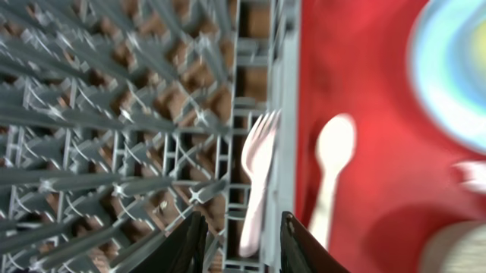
(1) From the wrist camera view, how far is the white fork near x=257, y=152 from the fingertips?
[A] 0.022 m [B] 0.043 m [C] 0.085 m [D] 0.167 m
Solution: C
(2) Along the approach axis only, how far from the fingertips to the white spoon near x=336, y=140?
[A] 0.263 m [B] 0.140 m [C] 0.492 m
Solution: B
(3) How far is the white spoon near x=336, y=140 displaced sideways from the gripper fingers?
[A] right 0.090 m [B] left 0.090 m
Solution: A
